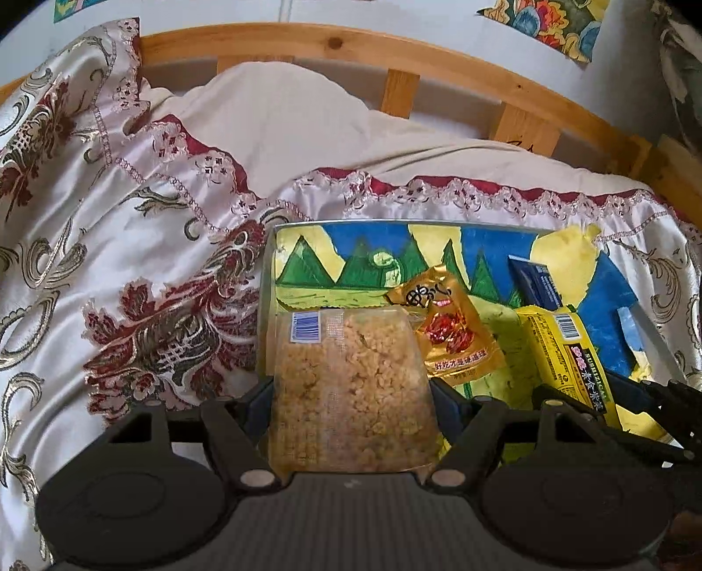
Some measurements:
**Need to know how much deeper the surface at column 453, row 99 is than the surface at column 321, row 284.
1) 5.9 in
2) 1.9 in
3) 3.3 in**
1)

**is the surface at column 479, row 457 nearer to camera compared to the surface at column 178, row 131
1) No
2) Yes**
2)

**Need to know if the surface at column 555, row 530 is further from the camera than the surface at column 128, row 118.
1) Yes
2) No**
2)

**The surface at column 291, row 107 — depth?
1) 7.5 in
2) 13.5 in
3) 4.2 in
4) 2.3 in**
2)

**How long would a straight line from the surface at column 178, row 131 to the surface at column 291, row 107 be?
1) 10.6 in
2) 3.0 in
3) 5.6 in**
3)

